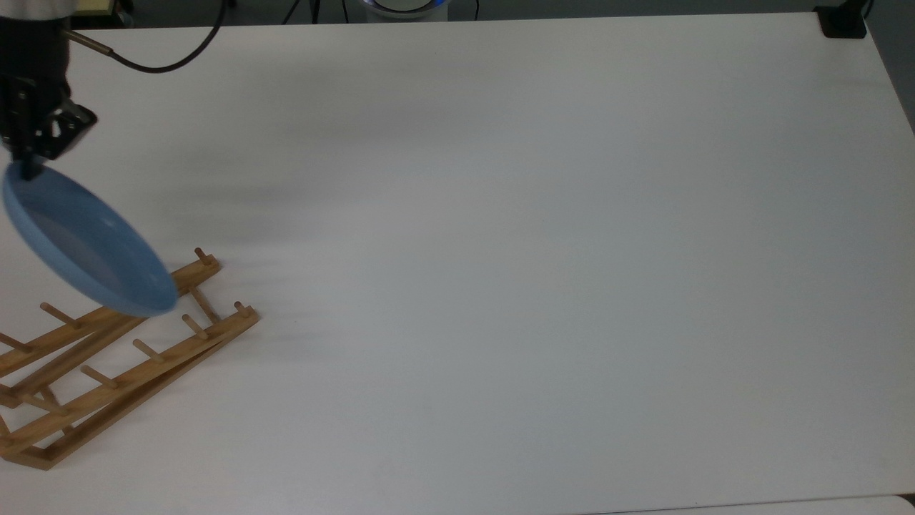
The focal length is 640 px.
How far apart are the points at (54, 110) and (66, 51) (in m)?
0.06
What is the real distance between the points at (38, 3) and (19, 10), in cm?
1.4
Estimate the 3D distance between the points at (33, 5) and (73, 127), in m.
0.11
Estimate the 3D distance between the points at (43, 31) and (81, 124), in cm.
8.5
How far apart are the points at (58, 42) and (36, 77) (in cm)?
3.6
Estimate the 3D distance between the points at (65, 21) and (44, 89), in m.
0.06
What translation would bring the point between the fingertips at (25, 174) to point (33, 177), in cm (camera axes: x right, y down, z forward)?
1.4, 0.5, -0.9
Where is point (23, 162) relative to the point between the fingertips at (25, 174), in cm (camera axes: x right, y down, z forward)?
1.4, -0.8, -2.3
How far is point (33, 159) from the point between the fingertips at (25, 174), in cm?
3.3
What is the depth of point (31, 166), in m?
0.61
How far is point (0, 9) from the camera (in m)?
0.49
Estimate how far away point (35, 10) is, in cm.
49.9
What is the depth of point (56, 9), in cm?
51.1
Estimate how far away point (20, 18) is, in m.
0.51
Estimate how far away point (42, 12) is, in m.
0.50
